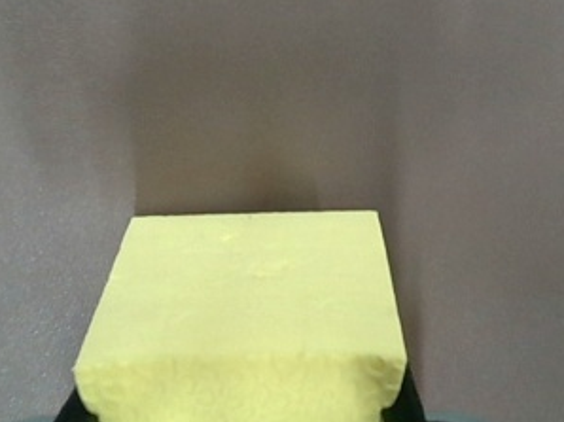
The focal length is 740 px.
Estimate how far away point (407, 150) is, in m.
0.19
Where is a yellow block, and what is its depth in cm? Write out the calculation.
Position in the image: (239, 369)
Endpoints: (78, 385), (398, 385)
Span in pixels = 398 - 78 = 320 px
Physical span ≈ 5.2 cm
Distance from the camera = focal length · physical span / span in pixels = 740 · 5.2 / 320 = 12.0 cm
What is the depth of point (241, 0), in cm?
17.3
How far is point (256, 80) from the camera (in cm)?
17.8
